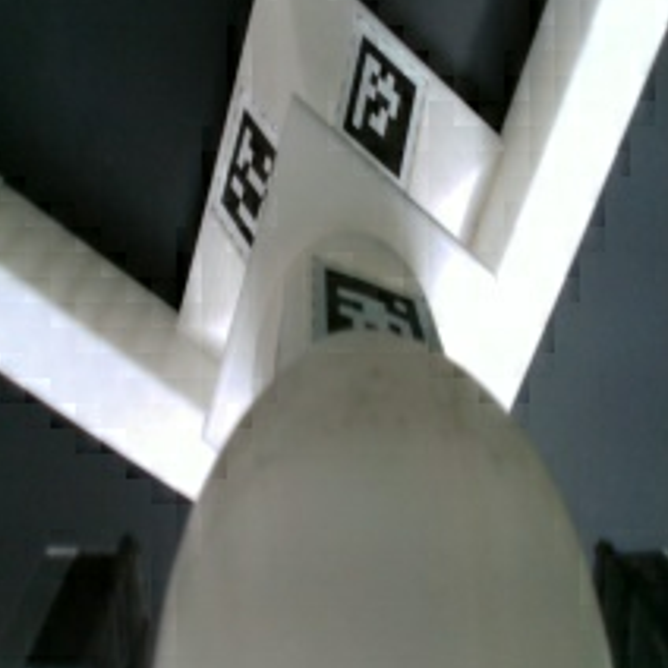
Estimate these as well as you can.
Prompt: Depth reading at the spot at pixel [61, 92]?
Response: The distance between the lens and the spot at pixel [61, 92] is 7 in.

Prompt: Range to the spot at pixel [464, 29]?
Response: From where the picture was taken, the spot at pixel [464, 29] is about 7 in away.

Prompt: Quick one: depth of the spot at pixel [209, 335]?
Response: The distance from the camera to the spot at pixel [209, 335] is 7 in.

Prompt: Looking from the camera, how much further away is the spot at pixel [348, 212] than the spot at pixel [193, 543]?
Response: In this image, the spot at pixel [348, 212] is behind the spot at pixel [193, 543] by roughly 2 in.

